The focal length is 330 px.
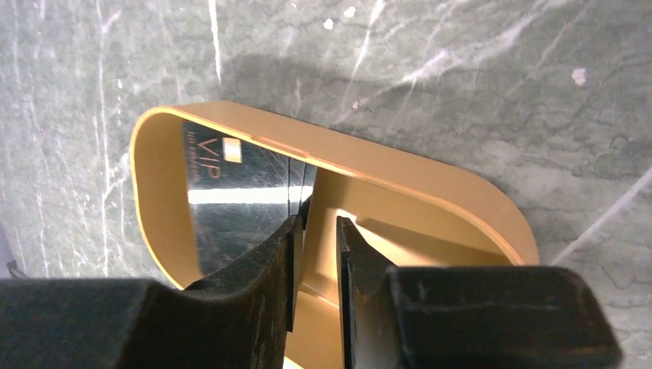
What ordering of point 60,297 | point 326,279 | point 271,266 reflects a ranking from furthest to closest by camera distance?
point 326,279 → point 271,266 → point 60,297

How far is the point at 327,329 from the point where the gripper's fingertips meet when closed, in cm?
6.0

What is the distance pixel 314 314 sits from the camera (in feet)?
0.582

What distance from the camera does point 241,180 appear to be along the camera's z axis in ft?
0.506

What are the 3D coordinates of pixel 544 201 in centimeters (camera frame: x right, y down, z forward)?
(7.7, 0.7, 11.9)

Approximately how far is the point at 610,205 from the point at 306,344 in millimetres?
135

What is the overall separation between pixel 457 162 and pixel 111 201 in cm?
29.6

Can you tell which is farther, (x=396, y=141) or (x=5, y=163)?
(x=5, y=163)

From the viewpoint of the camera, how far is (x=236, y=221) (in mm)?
166

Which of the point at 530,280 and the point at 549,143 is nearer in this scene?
the point at 530,280

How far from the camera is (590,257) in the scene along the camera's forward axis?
11.7cm

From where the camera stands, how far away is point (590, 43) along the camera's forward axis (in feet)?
0.329

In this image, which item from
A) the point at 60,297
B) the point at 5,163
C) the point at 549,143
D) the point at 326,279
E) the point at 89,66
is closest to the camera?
the point at 60,297

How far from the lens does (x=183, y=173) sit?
186 millimetres

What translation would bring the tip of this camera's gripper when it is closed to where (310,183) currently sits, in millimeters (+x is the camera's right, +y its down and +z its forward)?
(-4, -19, -7)

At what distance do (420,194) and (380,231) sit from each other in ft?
0.198

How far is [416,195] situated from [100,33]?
0.248 meters

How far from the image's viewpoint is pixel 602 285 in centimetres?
11.8

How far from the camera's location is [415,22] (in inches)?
4.86

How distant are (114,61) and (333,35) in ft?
0.573

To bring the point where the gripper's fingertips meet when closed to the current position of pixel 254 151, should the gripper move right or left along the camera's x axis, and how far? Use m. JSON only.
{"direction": "left", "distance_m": 0.028}

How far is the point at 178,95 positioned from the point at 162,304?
0.638ft

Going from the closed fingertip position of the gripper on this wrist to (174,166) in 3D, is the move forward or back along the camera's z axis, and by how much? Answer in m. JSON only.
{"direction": "forward", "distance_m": 0.033}

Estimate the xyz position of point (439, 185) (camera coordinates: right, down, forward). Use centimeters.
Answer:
(3.4, 0.1, 10.5)

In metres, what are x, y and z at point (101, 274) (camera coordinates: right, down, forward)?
(-0.249, 0.100, 0.358)

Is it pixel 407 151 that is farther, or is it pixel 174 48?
pixel 174 48

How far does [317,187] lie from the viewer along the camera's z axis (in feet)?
0.538
